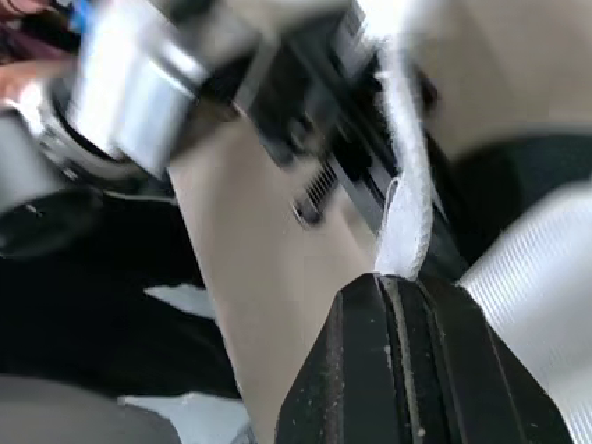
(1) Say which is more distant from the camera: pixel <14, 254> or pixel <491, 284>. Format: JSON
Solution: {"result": "pixel <14, 254>"}
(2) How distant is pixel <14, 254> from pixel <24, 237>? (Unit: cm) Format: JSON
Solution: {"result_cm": 1.7}
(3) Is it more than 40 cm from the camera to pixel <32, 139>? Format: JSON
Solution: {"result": false}
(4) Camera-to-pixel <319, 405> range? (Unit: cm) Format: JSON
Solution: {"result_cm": 6.3}
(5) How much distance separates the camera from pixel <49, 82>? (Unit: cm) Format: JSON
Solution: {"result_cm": 28.0}
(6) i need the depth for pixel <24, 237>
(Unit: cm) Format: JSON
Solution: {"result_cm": 31.1}
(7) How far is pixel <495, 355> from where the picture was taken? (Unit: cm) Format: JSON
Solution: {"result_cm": 6.6}
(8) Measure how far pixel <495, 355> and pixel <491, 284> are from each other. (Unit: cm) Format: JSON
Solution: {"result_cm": 6.1}
